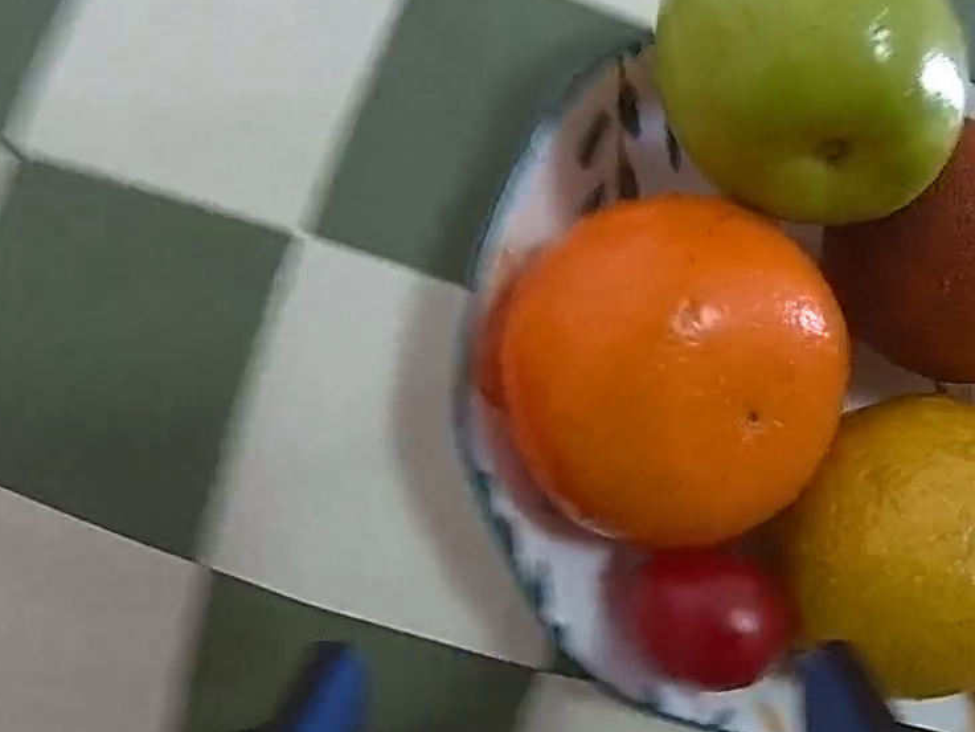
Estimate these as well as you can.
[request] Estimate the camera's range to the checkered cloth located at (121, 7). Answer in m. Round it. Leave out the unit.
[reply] 0.15
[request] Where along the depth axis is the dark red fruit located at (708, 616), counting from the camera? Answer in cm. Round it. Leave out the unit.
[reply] 15
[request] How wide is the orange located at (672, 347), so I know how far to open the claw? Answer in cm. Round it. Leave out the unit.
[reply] 6
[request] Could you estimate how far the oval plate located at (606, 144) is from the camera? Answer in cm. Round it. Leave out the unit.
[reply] 16
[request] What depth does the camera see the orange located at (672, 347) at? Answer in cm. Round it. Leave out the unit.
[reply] 12
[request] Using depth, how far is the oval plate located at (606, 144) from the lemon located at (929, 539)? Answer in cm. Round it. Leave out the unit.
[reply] 10
